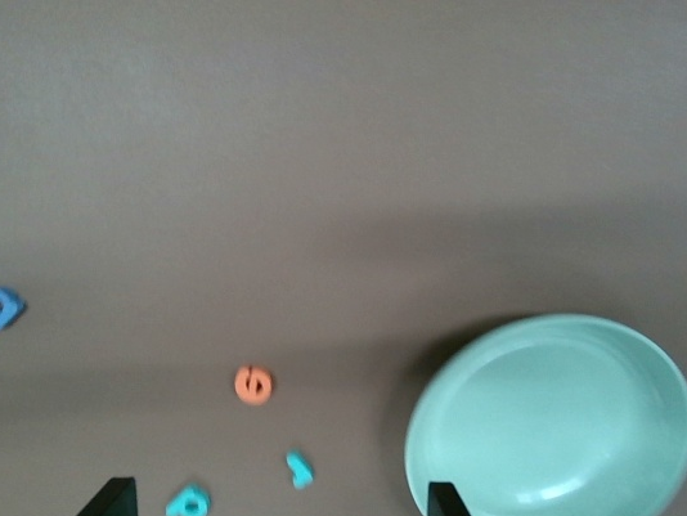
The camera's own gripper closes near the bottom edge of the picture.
The along-axis distance from the fingertips to the green plate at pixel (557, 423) works out to 19 centimeters.
The lateral correction needed for the green plate is to the right.
